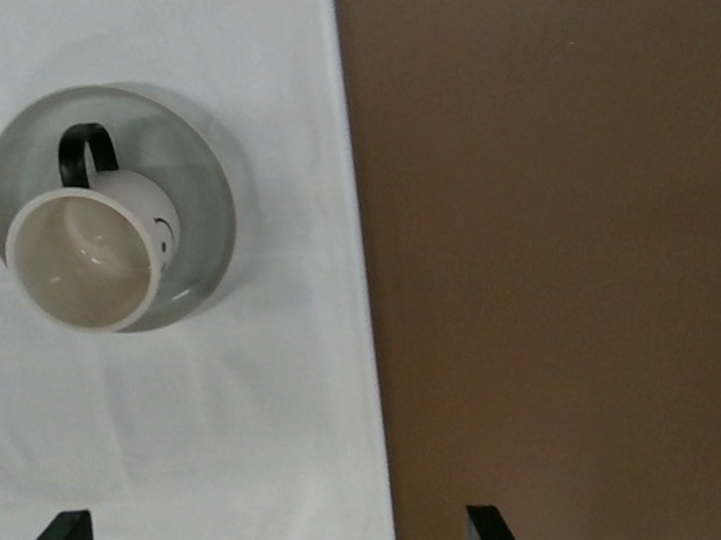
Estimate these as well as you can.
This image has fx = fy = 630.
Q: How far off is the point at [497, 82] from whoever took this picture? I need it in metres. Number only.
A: 0.436
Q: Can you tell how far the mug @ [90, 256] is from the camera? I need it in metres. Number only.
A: 0.464
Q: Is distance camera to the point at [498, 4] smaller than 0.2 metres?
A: no
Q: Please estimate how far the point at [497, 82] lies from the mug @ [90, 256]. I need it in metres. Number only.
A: 0.320
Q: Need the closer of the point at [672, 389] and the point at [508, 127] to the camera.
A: point at [508, 127]
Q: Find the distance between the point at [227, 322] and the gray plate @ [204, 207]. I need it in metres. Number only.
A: 0.096
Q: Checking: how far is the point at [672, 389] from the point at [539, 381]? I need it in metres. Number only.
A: 0.109
